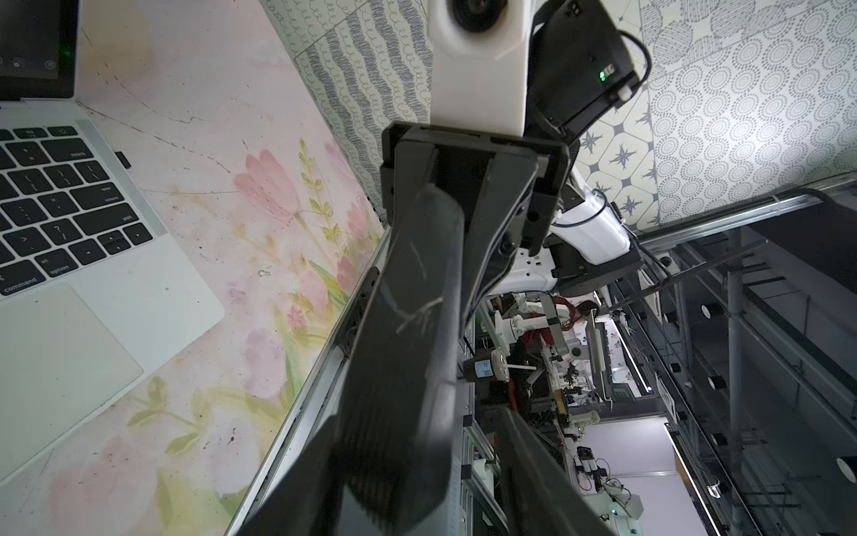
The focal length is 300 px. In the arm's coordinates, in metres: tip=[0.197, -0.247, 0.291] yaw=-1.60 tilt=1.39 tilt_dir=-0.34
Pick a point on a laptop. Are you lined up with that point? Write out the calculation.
Laptop: pixel (152, 288)
Where the gripper would land if lowered vertically: (66, 499)
Offset right in the picture ≈ -0.032 m (as if seen from straight overhead; perspective puts the point's pixel right of the landing spot)
Offset up in the picture ≈ 0.141 m
Picture right, in the arm's axes = (cos(yaw), sin(yaw)) = (cos(-1.60), sin(-1.60)) = (-0.029, -1.000)
Picture up, in the arm's axes = (-sin(yaw), cos(yaw)) = (1.000, -0.029)
Move = offset right * picture right + offset up * picture up = -0.032 * (-0.029, -1.000) + 0.141 * (1.000, -0.029) = (0.142, 0.028) m
Target = tip + move = (0.197, -0.247) + (0.142, 0.028) = (0.339, -0.219) m
Distance to move = sqrt(0.142^2 + 0.028^2) = 0.145 m
Lined up (within 0.02 m)? 0.145 >= 0.02, so no
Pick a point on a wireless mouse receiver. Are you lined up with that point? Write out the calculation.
Wireless mouse receiver: pixel (122, 159)
Where the gripper would land if lowered vertically: (66, 499)
Offset right in the picture ≈ -0.110 m (as if seen from straight overhead; perspective puts the point's pixel right of the landing spot)
Offset up in the picture ≈ 0.227 m
Picture right, in the arm's axes = (cos(yaw), sin(yaw)) = (cos(-1.60), sin(-1.60)) = (-0.029, -1.000)
Picture up, in the arm's axes = (-sin(yaw), cos(yaw)) = (1.000, -0.029)
Move = offset right * picture right + offset up * picture up = -0.110 * (-0.029, -1.000) + 0.227 * (1.000, -0.029) = (0.230, 0.103) m
Target = tip + move = (0.197, -0.247) + (0.230, 0.103) = (0.427, -0.144) m
Distance to move = sqrt(0.230^2 + 0.103^2) = 0.252 m
Lined up (within 0.02 m)? 0.252 >= 0.02, so no
